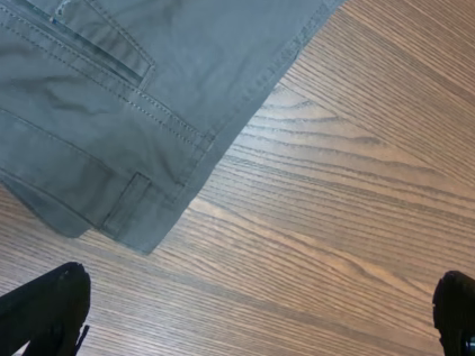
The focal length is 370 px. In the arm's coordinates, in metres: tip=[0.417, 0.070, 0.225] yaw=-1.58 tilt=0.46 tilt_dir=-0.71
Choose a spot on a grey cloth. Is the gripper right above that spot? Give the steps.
Grey cloth: at (97, 64)
Spot straight below the gripper: (188, 176)
Error right in the image ≈ -0.056 m
Error up in the image ≈ 0.075 m
Image right, in the arm's axes = (cos(yaw), sin(yaw)) = (cos(-1.58), sin(-1.58)) = (-0.009, -1.000)
Image up, in the arm's axes = (-sin(yaw), cos(yaw)) = (1.000, -0.009)
Move = error right · image right + error up · image up = -0.056 · (-0.009, -1.000) + 0.075 · (1.000, -0.009) = (0.076, 0.055) m
Goal = tip + move = (0.417, 0.070) + (0.076, 0.055) = (0.493, 0.125) m
Distance to move = √(0.076² + 0.055²) = 0.094 m
Lined up (within 0.02 m)? 0.094 ≥ 0.02, so no
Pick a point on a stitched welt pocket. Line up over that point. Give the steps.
Stitched welt pocket: at (36, 6)
Spot straight below the gripper: (188, 176)
Error right in the image ≈ -0.088 m
Error up in the image ≈ 0.108 m
Image right, in the arm's axes = (cos(yaw), sin(yaw)) = (cos(-1.58), sin(-1.58)) = (-0.009, -1.000)
Image up, in the arm's axes = (-sin(yaw), cos(yaw)) = (1.000, -0.009)
Move = error right · image right + error up · image up = -0.088 · (-0.009, -1.000) + 0.108 · (1.000, -0.009) = (0.109, 0.087) m
Goal = tip + move = (0.417, 0.070) + (0.109, 0.087) = (0.526, 0.157) m
Distance to move = √(0.109² + 0.087²) = 0.139 m
Lined up before the move (within 0.02 m)? 0.139 ≥ 0.02, so no
